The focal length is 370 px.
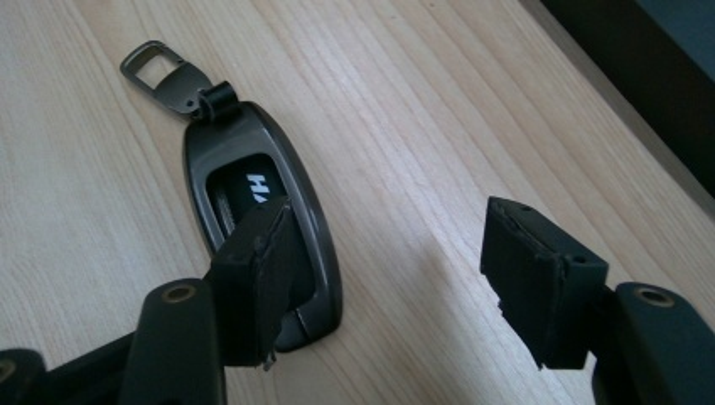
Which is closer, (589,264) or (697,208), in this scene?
(589,264)

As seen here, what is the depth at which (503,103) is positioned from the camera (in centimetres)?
15.2

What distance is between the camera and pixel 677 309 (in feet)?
0.203

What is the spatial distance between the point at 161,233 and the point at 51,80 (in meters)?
0.087

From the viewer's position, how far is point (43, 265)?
5.46 inches

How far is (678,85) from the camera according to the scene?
130mm

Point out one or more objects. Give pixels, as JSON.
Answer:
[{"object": "key fob", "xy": [253, 203]}]

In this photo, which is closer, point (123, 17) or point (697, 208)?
point (697, 208)

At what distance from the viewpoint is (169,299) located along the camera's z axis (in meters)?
0.065

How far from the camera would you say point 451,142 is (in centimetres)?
14.8

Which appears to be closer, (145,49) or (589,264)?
(589,264)

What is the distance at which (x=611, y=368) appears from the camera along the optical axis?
0.208 feet

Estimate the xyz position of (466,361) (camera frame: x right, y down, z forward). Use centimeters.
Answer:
(3.9, 5.6, 12.9)

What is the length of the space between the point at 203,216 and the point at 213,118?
34mm

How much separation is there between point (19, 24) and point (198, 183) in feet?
0.416

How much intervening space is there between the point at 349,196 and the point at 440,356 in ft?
0.220

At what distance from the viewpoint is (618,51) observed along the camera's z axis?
5.64 inches

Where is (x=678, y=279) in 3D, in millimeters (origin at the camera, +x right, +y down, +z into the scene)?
(119, 29, 135)
